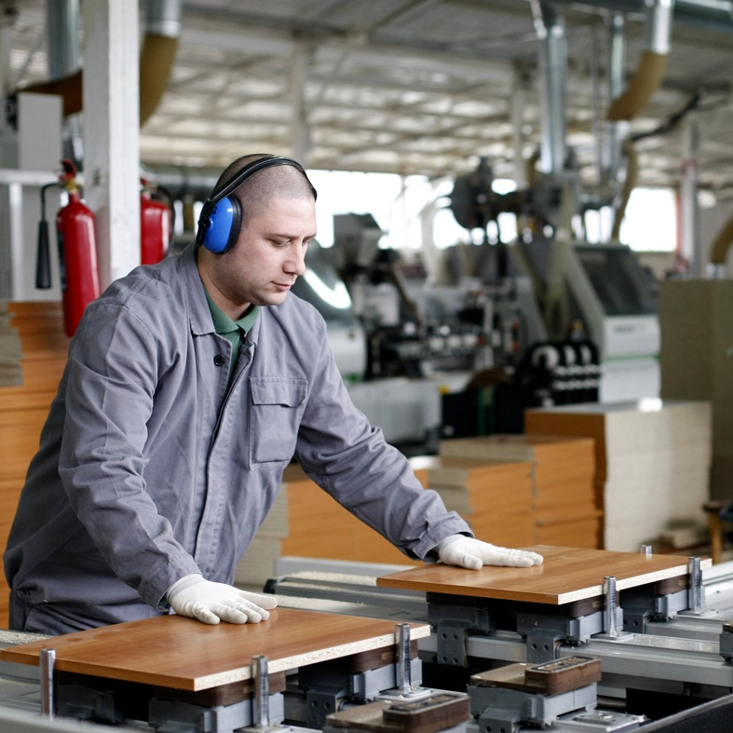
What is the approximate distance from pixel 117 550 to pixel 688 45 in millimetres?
12501

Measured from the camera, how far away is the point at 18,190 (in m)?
4.11

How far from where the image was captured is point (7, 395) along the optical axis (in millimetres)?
3340

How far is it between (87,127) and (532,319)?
5001mm

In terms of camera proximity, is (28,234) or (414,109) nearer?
(28,234)

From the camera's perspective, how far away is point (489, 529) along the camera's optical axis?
455 cm

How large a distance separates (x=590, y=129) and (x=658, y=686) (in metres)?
15.3

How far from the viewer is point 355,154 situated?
18.9m

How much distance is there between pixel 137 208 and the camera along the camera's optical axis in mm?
3648

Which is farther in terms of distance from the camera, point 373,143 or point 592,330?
point 373,143

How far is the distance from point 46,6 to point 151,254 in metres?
4.96

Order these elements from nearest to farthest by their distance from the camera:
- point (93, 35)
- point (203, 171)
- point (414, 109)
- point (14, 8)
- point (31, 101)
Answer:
point (93, 35) → point (31, 101) → point (203, 171) → point (14, 8) → point (414, 109)

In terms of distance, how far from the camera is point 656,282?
10.1 m

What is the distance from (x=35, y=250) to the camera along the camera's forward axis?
417 centimetres

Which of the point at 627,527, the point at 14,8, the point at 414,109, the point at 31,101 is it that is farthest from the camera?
the point at 414,109

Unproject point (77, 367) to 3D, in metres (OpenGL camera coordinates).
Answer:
(-0.46, 0.00, -1.83)

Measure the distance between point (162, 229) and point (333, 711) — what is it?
2.45 meters

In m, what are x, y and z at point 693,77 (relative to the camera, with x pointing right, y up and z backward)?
(4.15, 3.67, -14.52)

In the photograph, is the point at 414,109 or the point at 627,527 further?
the point at 414,109

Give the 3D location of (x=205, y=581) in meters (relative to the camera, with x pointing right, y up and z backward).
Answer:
(-0.24, -0.32, -1.72)

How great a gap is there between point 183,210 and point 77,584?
547 centimetres

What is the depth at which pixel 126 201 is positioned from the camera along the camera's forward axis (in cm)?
360

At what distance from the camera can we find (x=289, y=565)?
2.96 m
